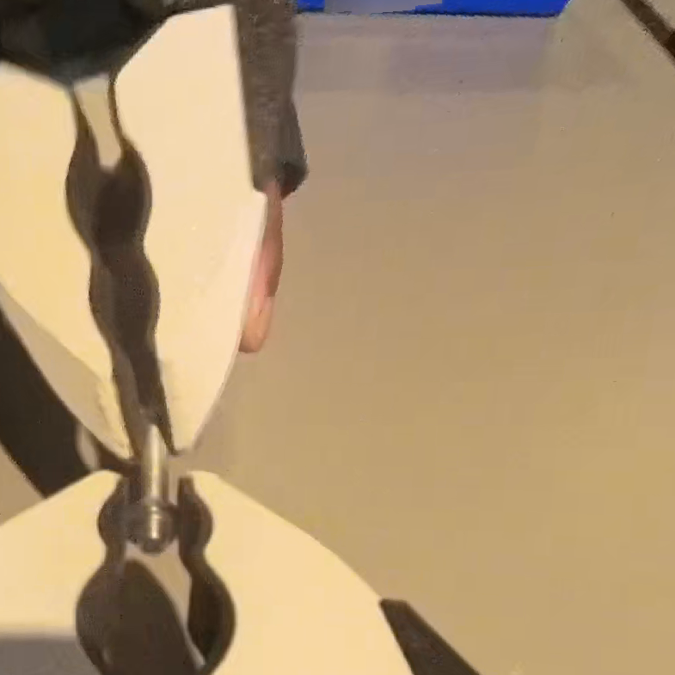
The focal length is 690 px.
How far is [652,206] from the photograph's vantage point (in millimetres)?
418

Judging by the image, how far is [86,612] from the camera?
8.4cm

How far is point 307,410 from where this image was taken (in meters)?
0.259

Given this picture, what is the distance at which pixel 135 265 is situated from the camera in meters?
0.241

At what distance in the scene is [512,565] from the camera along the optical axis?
23.6cm

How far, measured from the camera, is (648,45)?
55.6 centimetres
